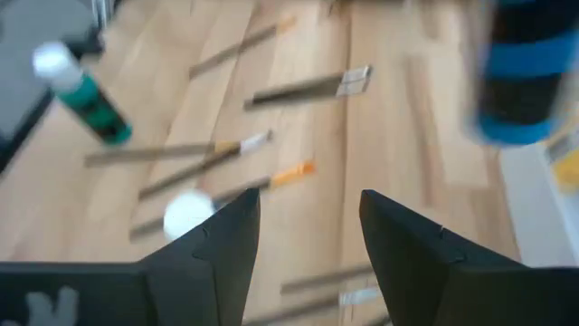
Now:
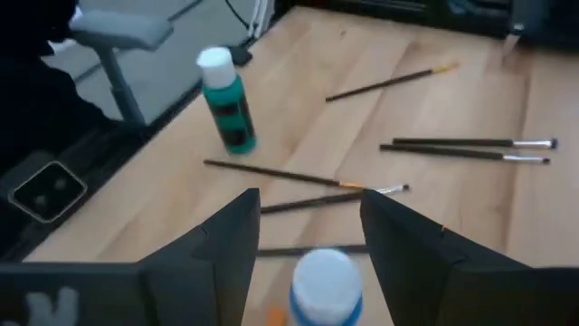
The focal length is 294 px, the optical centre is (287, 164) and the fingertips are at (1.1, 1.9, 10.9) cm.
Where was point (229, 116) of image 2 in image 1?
[94, 113]
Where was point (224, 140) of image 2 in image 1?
[98, 136]
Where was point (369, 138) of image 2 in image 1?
[233, 101]
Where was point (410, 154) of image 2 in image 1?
[268, 107]
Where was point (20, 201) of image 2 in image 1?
out of view
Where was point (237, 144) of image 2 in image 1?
[112, 135]
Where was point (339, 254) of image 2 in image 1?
[198, 201]
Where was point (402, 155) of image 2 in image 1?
[262, 109]
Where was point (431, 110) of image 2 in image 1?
[280, 64]
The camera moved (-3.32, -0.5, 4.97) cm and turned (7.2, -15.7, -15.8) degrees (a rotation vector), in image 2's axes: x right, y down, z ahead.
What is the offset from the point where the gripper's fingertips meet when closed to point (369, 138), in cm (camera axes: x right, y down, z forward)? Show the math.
Match in image 1: (233, 101)
Lens distortion: small
With the camera's turn undone = (233, 101) rotated by (-7.2, 15.7, 15.8) degrees = (327, 138)
Parallax in x = 327 - 369 = -42 px
Pixels from centre = 327 - 287 = 40 px
Depth = (focal length * move right - pixels from centre * move ahead) / parallax = (294 * (-3.32) - 40 * 4.97) / (-42) = (-976.08 - 198.8) / (-42) = -1174.88 / (-42) = 28.0 cm
Right of the camera = (x - centre x) * depth / focal length = (369 - 287) * 28.0 / 294 = 7.8 cm
Down from the camera = (y - centre y) * depth / focal length = (138 - 164) * 28.0 / 294 = -2.5 cm
Offset = (right, down, depth) - fingertips = (7.8, -2.5, 28.0) - (1.1, 1.9, 10.9) = (6.7, -4.4, 17.1) cm
If I closed now, would that point be between the fingertips? no
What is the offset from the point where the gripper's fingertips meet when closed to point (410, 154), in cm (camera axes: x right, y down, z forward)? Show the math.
Match in image 1: (268, 107)
Lens distortion: small
With the camera's turn undone = (268, 107) rotated by (-7.2, 15.7, 15.8) degrees = (360, 152)
Parallax in x = 360 - 410 = -50 px
Pixels from centre = 360 - 287 = 73 px
Depth = (focal length * move right - pixels from centre * move ahead) / parallax = (294 * (-3.32) - 73 * 4.97) / (-50) = (-976.08 - 362.81) / (-50) = -1338.89 / (-50) = 26.8 cm
Right of the camera = (x - centre x) * depth / focal length = (410 - 287) * 26.8 / 294 = 11.2 cm
Down from the camera = (y - centre y) * depth / focal length = (154 - 164) * 26.8 / 294 = -0.9 cm
Offset = (right, down, depth) - fingertips = (11.2, -0.9, 26.8) - (1.1, 1.9, 10.9) = (10.1, -2.8, 15.9) cm
If I closed now, would that point be between the fingertips? no
